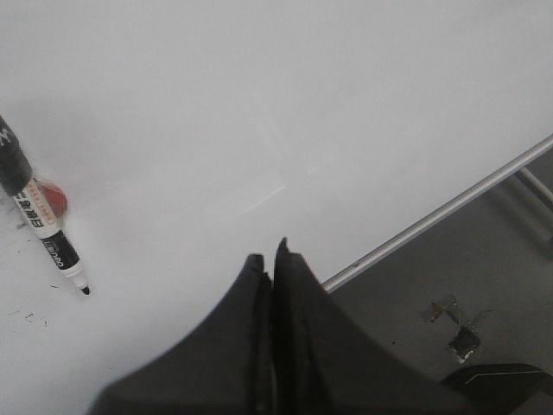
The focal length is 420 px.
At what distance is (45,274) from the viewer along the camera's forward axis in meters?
0.32

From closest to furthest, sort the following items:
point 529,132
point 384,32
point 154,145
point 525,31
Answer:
point 154,145 < point 384,32 < point 525,31 < point 529,132

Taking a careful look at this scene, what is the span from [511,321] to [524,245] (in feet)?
0.69

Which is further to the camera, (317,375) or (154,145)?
(154,145)

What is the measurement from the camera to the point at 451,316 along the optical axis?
3.529 ft

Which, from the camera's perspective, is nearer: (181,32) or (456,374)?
(181,32)

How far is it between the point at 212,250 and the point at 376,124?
184 mm

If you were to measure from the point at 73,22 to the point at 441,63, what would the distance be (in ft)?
0.98

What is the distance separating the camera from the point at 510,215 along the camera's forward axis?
3.879 feet

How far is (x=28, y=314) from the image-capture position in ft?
1.06

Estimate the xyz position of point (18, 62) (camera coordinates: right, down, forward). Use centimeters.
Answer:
(-15.4, -7.5, 25.5)

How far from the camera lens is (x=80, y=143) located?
28.8cm

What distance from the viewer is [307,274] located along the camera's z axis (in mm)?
107

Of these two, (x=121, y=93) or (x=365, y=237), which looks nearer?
(x=121, y=93)

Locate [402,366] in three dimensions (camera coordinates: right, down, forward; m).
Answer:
(0.020, 0.029, 0.069)

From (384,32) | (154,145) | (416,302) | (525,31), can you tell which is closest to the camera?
(154,145)

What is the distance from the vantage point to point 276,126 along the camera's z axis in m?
0.34

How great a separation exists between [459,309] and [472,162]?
75.2cm

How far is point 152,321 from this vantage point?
0.37 m

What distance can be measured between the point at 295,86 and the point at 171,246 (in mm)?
165

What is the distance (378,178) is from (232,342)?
0.36 m

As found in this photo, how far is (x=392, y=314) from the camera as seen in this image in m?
1.09

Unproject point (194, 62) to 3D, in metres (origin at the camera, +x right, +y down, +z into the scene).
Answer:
(-0.058, -0.088, 0.297)
